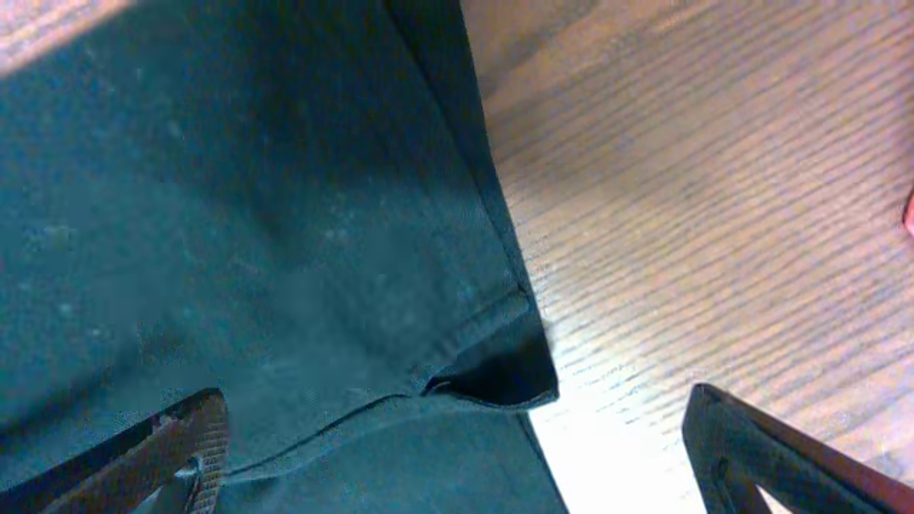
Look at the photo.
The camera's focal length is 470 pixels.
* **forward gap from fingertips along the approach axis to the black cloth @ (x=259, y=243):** 7.2 cm.
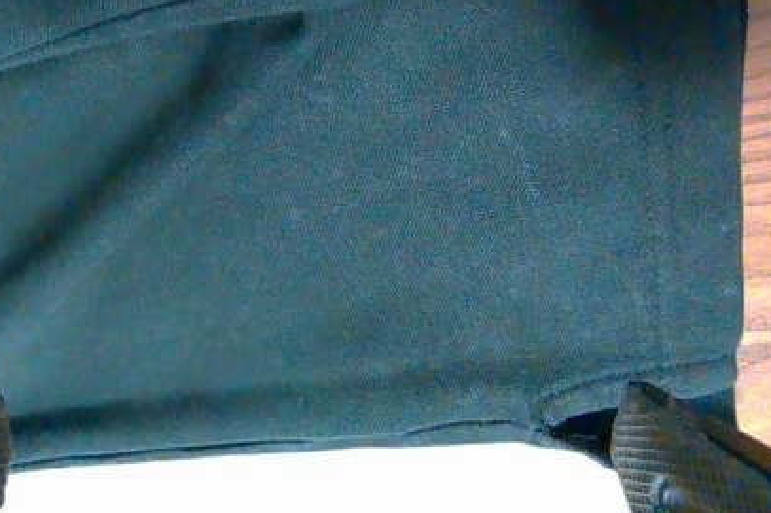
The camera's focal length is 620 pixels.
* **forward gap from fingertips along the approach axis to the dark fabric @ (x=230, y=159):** 7.6 cm.
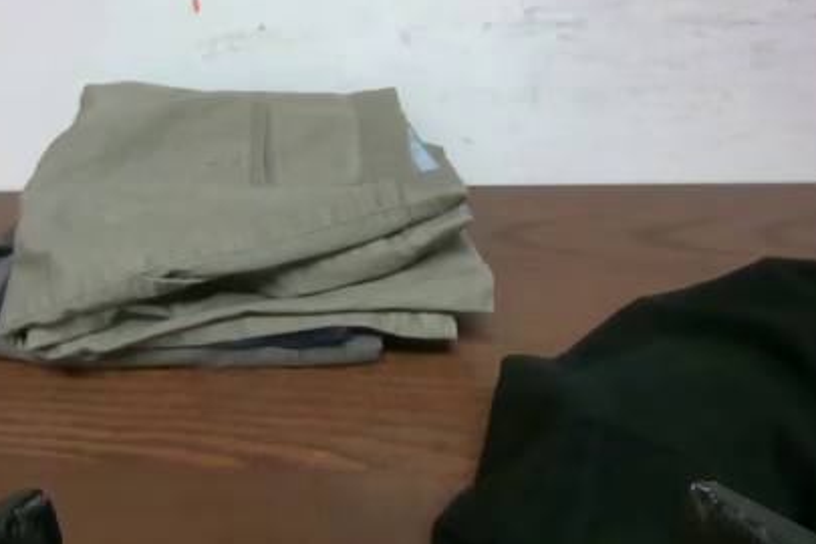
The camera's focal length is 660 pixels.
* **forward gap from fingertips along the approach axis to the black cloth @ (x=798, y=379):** 17.3 cm.
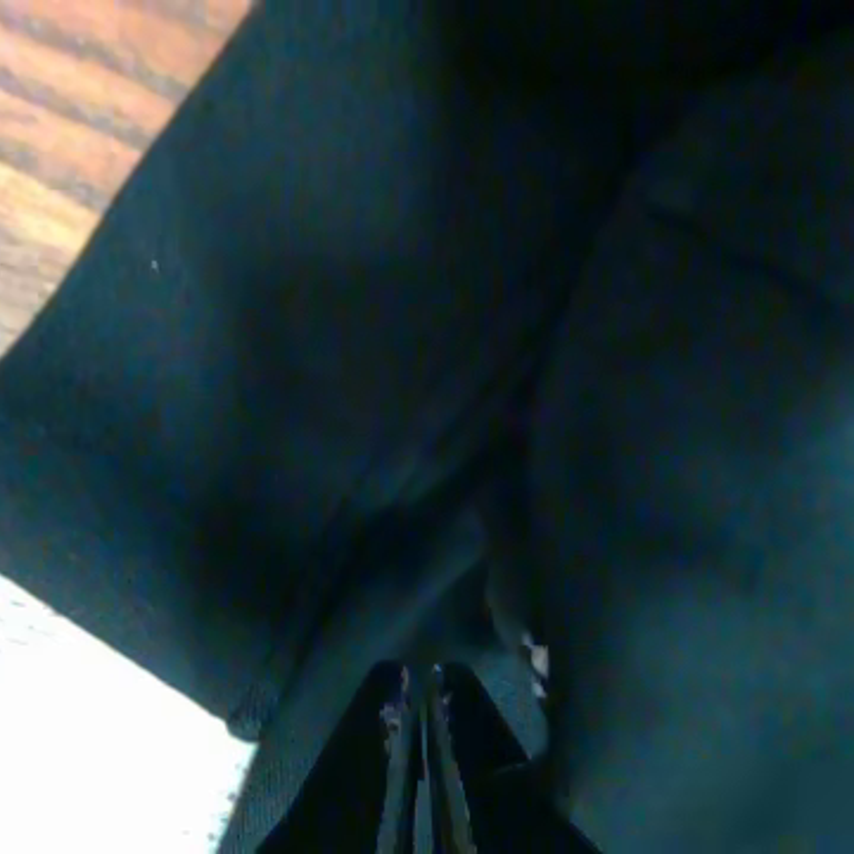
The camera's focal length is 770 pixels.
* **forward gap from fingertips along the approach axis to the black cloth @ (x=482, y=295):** 6.2 cm.
